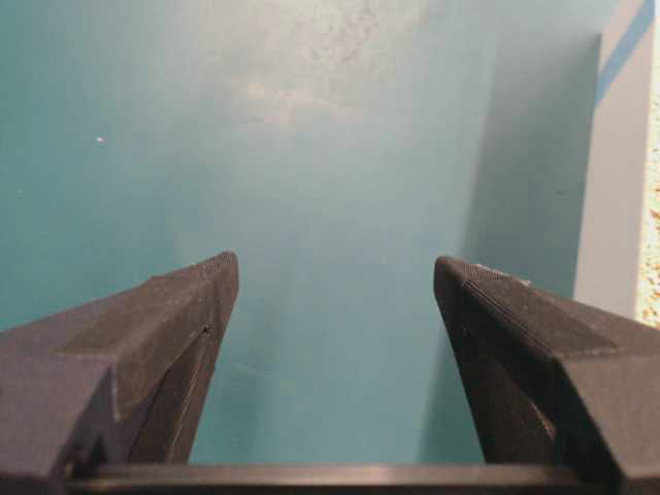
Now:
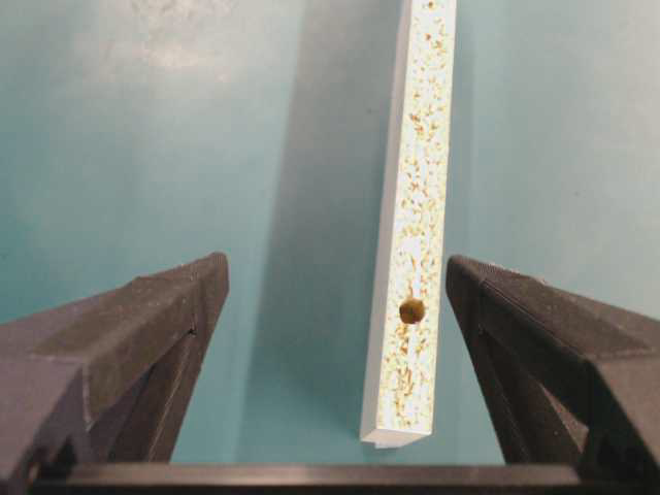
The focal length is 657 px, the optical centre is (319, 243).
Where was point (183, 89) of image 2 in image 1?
[361, 146]
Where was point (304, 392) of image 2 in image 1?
out of view
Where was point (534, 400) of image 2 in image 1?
on the gripper
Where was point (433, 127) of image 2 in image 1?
out of view
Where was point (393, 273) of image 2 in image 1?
hidden
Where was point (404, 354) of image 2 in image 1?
out of view
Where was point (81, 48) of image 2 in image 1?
[256, 94]
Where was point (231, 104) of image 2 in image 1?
[413, 168]
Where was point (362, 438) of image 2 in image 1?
out of view
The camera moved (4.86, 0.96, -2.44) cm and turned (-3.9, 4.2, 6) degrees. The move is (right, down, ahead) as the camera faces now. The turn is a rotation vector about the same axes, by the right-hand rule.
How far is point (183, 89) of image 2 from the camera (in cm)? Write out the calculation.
Match in image 1: (361, 146)
Lens distortion: small
Without the rotation = (361, 146) rotated by (3.9, -4.2, -6) degrees = (300, 99)
Disparity in x = 300 - 183 = 117 px
Pixels from centre = 300 - 319 = -19 px
Depth = (focal length * move right - pixels from centre * move ahead) / disparity = (657 * 4.86 - (-19) * (-2.44)) / 117 = (3193.02 - 46.36) / 117 = 3146.66 / 117 = 26.9 cm
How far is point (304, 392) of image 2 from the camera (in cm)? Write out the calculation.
Match in image 1: out of view, so can't triangulate
Depth ~ 23.3 cm
